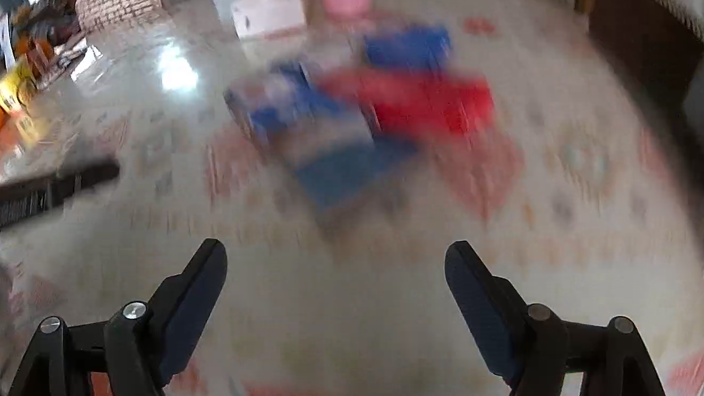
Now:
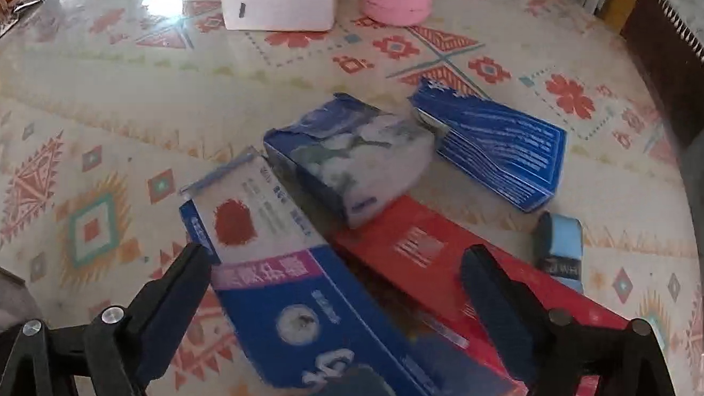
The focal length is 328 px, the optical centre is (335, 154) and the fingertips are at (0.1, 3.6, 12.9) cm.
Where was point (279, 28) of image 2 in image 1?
[272, 29]
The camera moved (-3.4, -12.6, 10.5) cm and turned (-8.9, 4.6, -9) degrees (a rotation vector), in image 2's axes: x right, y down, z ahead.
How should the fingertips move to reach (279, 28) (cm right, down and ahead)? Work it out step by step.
In image 1: (272, 29)
Lens distortion: small
With the camera's turn undone = (272, 29) rotated by (8.9, -4.6, 9) degrees = (265, -48)
Parallax in y = -48 - 28 = -76 px
Pixels from centre = -48 - 154 = -202 px
Depth = (focal length * move down - pixels from centre * move ahead) / parallax = (328 * (-12.6) - (-202) * 10.5) / (-76) = (-4132.8 - (-2121)) / (-76) = -2011.8 / (-76) = 26.5 cm
Right of the camera ≈ -4.9 cm
Down from the camera ≈ -10.8 cm
Offset = (right, down, depth) - fingertips = (-4.9, -10.8, 26.5) - (0.1, 3.6, 12.9) = (-5.0, -14.4, 13.6) cm
Between the fingers? no
